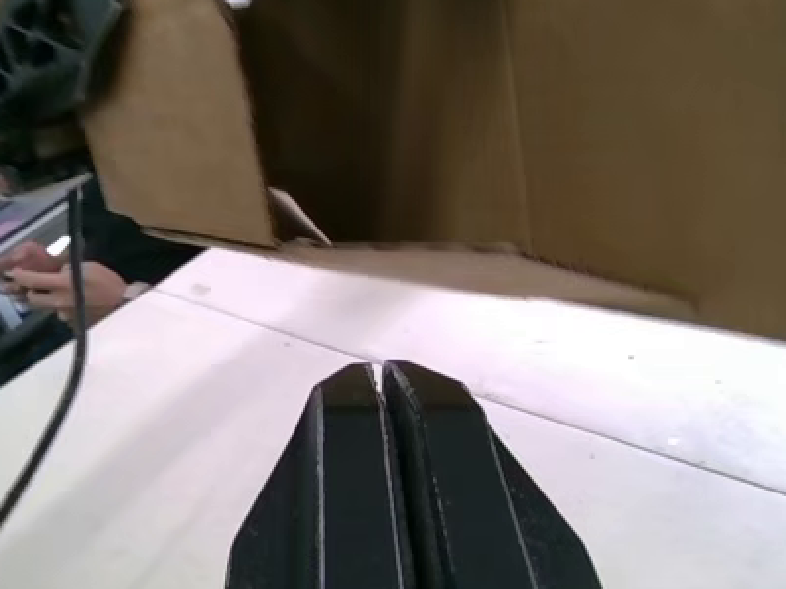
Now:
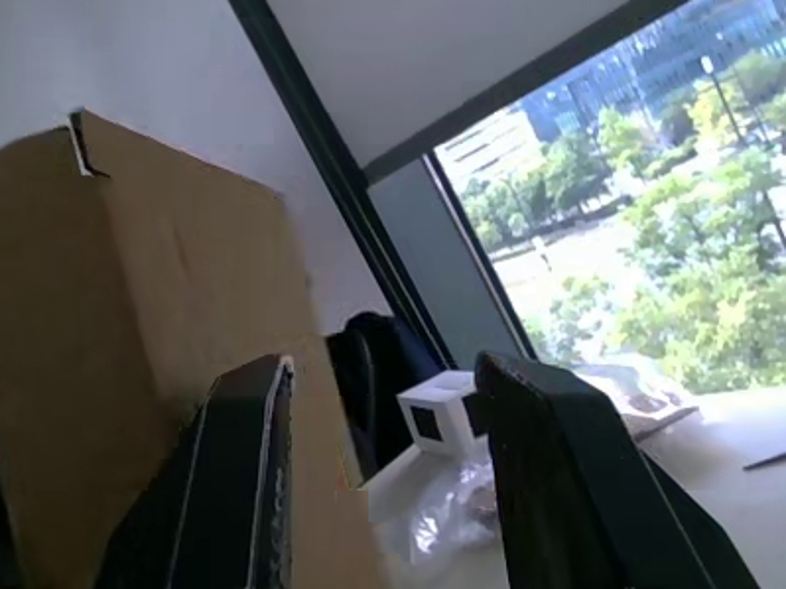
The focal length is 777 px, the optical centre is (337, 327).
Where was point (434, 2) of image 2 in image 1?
out of view
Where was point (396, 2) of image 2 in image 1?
out of view
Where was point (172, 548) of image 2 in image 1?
on the gripper
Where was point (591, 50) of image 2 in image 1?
out of view
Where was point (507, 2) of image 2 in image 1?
out of view
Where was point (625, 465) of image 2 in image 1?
on the gripper
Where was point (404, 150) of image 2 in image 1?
out of view
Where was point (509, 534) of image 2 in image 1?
on the gripper
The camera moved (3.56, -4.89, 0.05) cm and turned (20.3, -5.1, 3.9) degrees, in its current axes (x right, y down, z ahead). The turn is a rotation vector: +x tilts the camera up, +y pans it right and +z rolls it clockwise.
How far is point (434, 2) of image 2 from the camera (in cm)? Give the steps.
Same point in image 1: out of view, so can't triangulate
Estimated depth ~ 84.5 cm
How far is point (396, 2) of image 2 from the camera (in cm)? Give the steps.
Same point in image 1: out of view, so can't triangulate
Estimated depth ~ 87.3 cm
